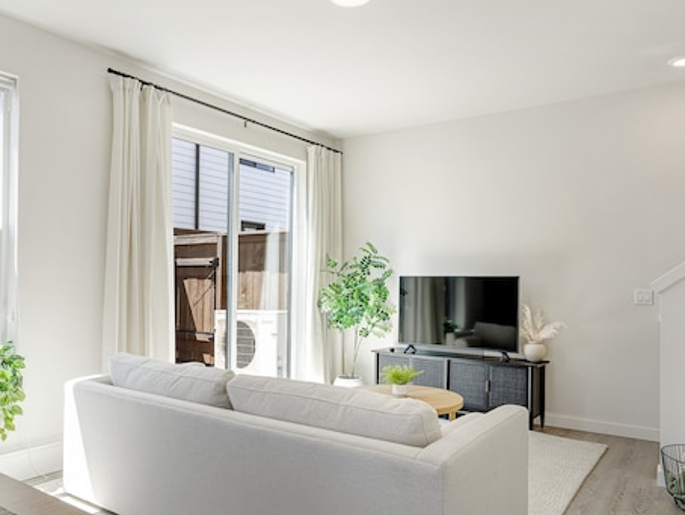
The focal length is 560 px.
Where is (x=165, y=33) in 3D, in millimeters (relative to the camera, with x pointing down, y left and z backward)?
(-1406, 1126, -3582)

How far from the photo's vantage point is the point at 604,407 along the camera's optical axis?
4615 mm

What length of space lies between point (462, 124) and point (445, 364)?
228 centimetres

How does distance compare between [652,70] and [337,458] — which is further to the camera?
[652,70]

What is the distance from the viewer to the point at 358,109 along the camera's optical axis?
520cm

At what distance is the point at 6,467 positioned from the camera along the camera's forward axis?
3.12 m

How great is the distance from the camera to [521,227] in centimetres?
510

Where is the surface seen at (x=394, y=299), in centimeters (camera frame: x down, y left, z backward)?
(45, -53, -578)

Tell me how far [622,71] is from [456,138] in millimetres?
1554

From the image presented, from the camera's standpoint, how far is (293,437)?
1965 mm

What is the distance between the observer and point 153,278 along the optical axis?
3960mm

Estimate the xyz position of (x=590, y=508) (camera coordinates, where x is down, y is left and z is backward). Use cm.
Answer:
(134, -133, -297)

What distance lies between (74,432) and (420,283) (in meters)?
3.40

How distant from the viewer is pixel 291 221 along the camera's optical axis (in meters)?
5.81

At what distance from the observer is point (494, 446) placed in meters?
2.01

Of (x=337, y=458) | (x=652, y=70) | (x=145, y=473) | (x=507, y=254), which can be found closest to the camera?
(x=337, y=458)

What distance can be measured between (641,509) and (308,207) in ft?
12.8

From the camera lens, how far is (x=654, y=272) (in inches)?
178

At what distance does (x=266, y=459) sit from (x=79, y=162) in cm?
256

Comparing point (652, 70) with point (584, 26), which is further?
point (652, 70)

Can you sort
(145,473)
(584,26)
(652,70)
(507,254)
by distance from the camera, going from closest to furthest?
(145,473) < (584,26) < (652,70) < (507,254)

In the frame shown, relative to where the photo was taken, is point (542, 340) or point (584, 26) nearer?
point (584, 26)

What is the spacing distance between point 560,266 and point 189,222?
10.4ft
